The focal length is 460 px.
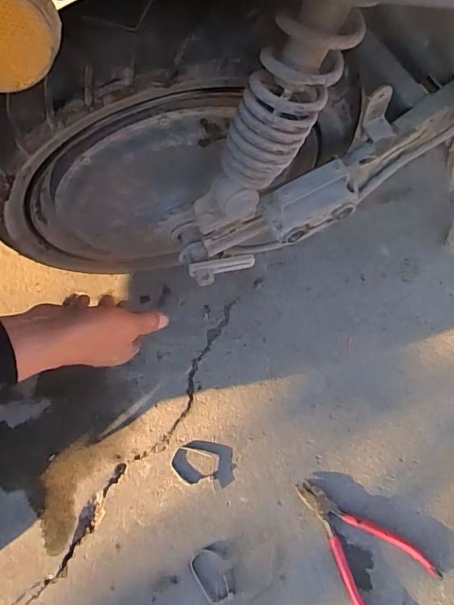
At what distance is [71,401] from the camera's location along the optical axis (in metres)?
0.504

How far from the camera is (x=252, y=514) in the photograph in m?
0.447

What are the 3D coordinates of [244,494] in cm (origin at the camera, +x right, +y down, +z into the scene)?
(1.7, 19.6, 45.7)

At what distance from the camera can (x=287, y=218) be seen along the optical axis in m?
0.363

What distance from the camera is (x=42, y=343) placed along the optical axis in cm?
34.5

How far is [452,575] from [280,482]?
0.572 feet

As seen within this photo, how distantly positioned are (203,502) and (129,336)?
0.623ft

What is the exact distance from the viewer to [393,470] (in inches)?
18.50

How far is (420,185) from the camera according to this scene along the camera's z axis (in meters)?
0.655

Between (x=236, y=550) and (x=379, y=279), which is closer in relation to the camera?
(x=236, y=550)

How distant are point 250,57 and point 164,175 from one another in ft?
0.374

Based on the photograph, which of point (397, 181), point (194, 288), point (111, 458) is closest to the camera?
point (111, 458)

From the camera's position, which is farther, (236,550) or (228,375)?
(228,375)

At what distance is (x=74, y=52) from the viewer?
0.895ft

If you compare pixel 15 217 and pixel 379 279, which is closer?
pixel 15 217

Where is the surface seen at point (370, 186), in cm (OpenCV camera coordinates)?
(12.7, -10.2, 40.9)

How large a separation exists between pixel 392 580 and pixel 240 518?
150 millimetres

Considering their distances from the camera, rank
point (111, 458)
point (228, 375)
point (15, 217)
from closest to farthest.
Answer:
point (15, 217) → point (111, 458) → point (228, 375)

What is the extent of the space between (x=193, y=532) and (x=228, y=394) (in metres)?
0.145

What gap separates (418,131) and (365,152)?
50mm

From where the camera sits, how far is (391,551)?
0.432 meters

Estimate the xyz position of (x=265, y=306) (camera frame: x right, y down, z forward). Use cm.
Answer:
(4.7, 0.6, 57.1)

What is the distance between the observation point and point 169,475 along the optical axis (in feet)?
1.538
